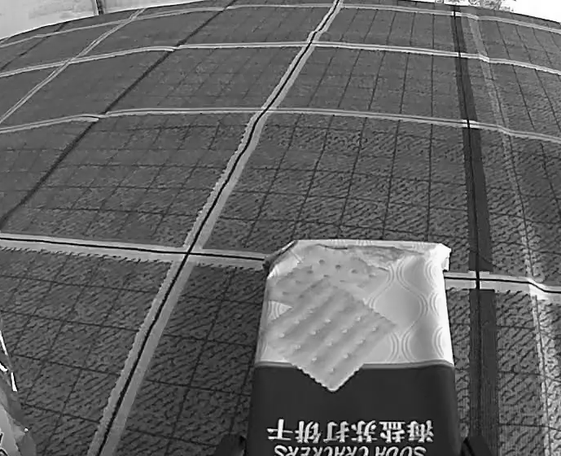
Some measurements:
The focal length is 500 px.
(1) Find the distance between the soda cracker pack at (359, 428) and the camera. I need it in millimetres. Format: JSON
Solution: {"estimate_mm": 107}
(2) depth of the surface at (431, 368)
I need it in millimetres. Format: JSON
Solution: {"estimate_mm": 117}
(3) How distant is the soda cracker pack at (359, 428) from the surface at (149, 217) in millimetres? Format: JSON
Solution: {"estimate_mm": 131}
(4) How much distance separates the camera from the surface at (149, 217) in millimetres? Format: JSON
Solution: {"estimate_mm": 204}
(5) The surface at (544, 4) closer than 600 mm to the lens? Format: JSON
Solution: {"estimate": false}
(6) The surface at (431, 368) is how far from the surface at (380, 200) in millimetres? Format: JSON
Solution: {"estimate_mm": 92}
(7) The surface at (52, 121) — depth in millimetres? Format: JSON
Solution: {"estimate_mm": 297}
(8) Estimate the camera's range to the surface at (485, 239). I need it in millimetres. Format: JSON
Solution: {"estimate_mm": 174}
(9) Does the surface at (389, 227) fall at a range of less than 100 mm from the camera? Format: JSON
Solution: {"estimate": false}
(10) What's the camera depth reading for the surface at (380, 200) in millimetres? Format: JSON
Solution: {"estimate_mm": 197}
